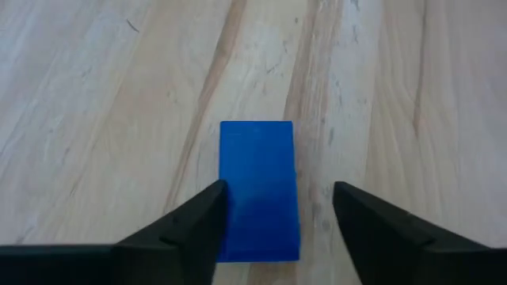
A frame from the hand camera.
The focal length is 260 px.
depth reading for the blue block at x=259, y=190:
0.10 meters.
